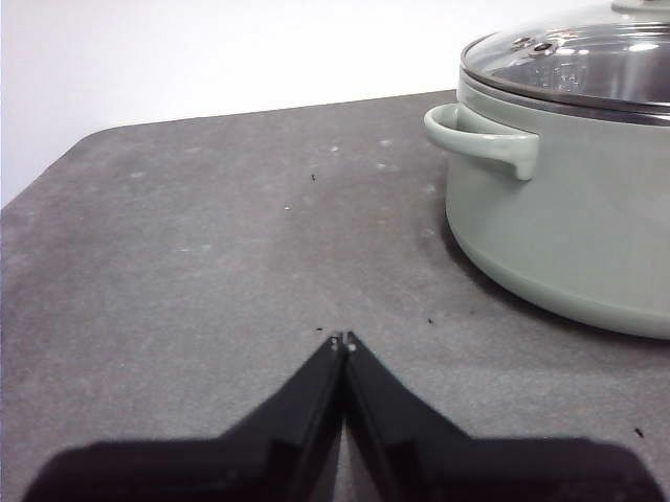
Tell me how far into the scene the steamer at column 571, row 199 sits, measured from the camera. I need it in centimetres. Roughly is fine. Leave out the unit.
24
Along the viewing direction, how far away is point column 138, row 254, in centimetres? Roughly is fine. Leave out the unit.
41
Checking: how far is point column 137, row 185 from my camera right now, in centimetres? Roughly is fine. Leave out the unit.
55
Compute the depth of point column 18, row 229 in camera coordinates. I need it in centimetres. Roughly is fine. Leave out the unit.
48
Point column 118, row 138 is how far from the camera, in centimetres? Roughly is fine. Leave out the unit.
71
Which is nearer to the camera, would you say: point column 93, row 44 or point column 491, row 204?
point column 491, row 204
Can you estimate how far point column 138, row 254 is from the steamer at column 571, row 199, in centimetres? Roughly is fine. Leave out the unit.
34
